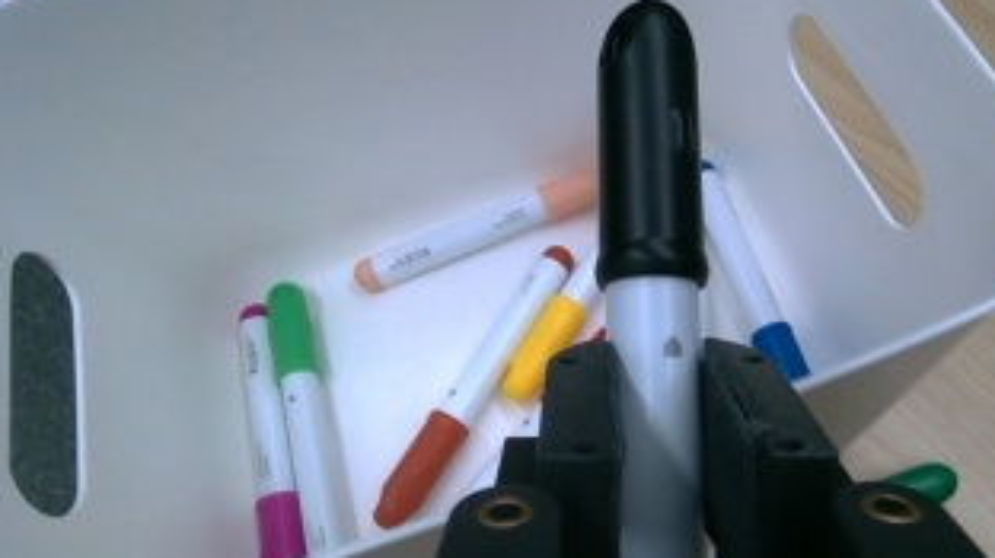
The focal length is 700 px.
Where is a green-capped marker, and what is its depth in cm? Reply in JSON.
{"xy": [288, 310], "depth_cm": 28.7}
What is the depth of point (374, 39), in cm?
24.0
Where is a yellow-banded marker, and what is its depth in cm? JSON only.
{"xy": [569, 307], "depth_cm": 28.5}
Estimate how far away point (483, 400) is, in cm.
27.7
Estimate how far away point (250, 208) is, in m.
0.277
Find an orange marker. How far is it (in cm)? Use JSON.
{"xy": [406, 489], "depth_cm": 25.9}
